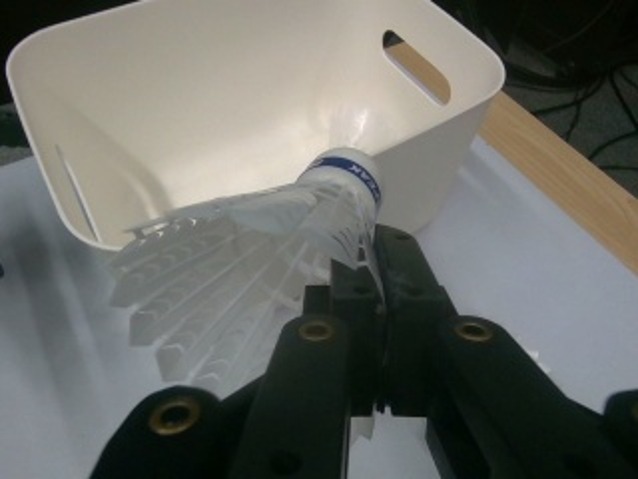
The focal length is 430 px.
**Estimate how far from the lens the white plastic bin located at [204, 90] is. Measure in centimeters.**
35.1 centimeters.

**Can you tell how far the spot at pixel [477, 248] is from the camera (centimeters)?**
36.2 centimeters.

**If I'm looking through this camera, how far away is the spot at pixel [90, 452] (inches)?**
10.7 inches.

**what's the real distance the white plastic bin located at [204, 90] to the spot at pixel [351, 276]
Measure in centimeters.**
30.7 centimeters.

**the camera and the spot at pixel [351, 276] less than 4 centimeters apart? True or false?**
False.

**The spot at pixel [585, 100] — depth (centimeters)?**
144.6 centimeters.

